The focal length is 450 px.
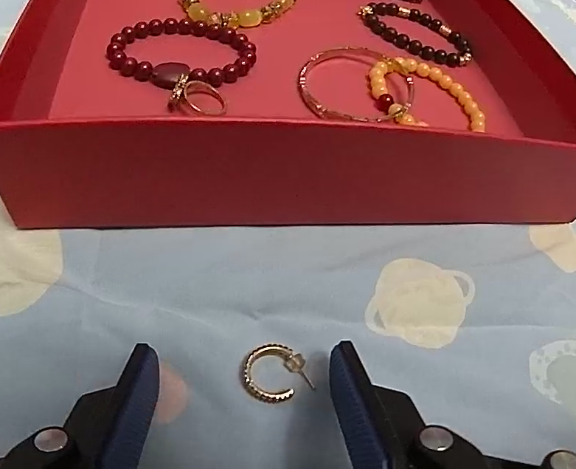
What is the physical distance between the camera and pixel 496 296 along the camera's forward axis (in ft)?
0.523

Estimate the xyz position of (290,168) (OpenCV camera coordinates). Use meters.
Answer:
(0.001, -0.019, 0.129)

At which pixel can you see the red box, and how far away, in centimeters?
[278,175], 13.1 centimeters

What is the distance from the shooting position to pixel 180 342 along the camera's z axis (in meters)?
0.127

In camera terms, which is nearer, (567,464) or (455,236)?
(567,464)

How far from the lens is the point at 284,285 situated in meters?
0.144

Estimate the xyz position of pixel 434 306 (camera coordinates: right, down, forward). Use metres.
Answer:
(0.051, 0.025, 0.151)

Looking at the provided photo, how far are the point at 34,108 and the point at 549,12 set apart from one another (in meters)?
0.467

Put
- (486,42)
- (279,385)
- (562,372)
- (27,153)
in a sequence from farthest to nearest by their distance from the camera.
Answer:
(486,42), (562,372), (279,385), (27,153)

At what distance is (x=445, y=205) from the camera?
0.160 meters

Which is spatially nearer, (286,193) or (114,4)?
(286,193)

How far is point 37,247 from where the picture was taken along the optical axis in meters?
0.132

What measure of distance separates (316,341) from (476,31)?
228 millimetres

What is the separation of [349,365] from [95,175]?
8.5cm

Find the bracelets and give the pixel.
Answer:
[182, 55]

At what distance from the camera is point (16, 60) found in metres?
0.121

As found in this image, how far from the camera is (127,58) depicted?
0.593 feet

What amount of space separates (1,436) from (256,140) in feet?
0.357

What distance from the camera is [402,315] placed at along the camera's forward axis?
0.481ft
